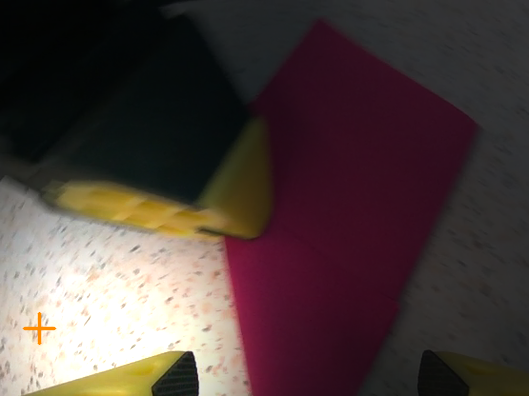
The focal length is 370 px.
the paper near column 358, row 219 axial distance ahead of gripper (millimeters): 82
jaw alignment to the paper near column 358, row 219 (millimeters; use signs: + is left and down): [-23, -5]
